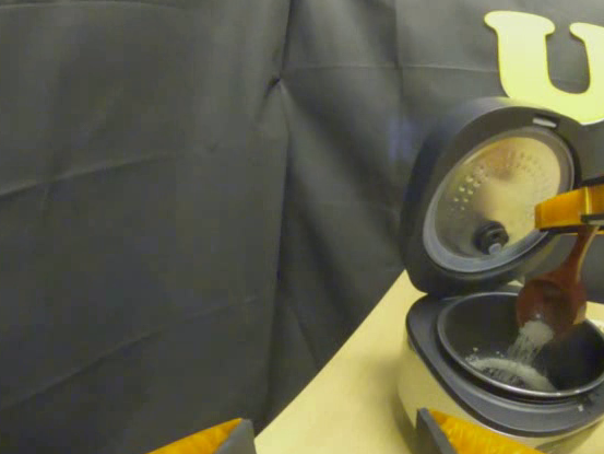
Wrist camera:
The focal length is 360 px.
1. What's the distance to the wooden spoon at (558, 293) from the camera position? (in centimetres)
29.7 centimetres
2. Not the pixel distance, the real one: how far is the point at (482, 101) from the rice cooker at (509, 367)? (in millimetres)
395 millimetres
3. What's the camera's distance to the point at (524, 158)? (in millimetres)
326 millimetres
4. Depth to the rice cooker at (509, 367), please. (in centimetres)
38.9 centimetres
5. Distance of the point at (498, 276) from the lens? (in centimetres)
40.2 centimetres
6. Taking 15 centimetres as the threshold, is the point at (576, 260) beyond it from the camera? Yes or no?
yes
